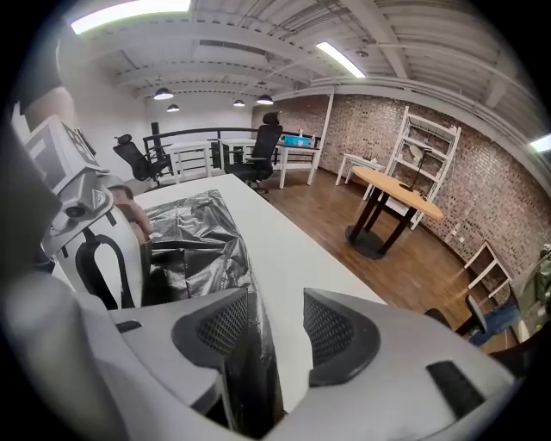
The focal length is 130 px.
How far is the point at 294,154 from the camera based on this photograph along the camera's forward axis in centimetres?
363.3

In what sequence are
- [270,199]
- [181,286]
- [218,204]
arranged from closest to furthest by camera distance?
[181,286] < [218,204] < [270,199]

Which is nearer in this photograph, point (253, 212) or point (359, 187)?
point (253, 212)

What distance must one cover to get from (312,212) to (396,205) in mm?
1973

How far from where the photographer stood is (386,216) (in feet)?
6.595

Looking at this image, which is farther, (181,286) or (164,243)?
(164,243)

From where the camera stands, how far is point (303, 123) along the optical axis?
149.05 inches

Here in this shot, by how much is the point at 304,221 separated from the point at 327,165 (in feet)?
9.728

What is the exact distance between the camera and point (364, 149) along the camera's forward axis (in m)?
2.631

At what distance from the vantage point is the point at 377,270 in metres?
1.091

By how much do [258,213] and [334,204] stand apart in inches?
81.16

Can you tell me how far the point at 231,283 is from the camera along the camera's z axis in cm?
15.2

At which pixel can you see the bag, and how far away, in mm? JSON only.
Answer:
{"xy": [194, 233], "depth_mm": 217}

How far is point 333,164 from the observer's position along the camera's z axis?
3503 mm

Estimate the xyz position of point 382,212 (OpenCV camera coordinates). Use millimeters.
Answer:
(2045, -198, 2119)

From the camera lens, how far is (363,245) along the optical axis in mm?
1322

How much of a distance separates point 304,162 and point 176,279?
437.6cm

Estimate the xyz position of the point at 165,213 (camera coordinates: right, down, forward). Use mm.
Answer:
(-264, -22, 250)
